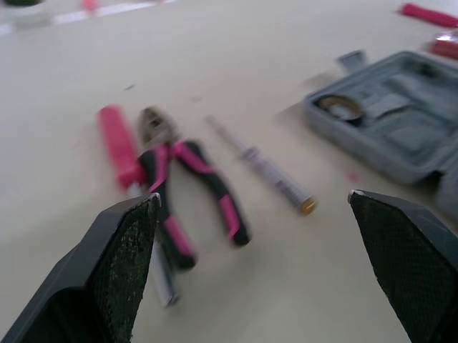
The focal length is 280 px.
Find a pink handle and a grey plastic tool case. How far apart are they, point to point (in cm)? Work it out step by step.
Pink handle: pixel (115, 131), depth ~ 24.6 cm
Grey plastic tool case: pixel (404, 136), depth ~ 26.5 cm
Gap across the image ~ 26.7 cm
Depth gap = 26.5 - 24.6 = 1.9 cm
Straight-line distance = sqrt(gap across the image**2 + depth gap**2) = sqrt(26.7**2 + 1.9**2) = 26.8 cm
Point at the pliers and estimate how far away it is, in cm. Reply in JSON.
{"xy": [162, 141], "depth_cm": 23.6}
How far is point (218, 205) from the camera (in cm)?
21.7
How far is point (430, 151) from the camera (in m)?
0.25
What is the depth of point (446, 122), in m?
0.28
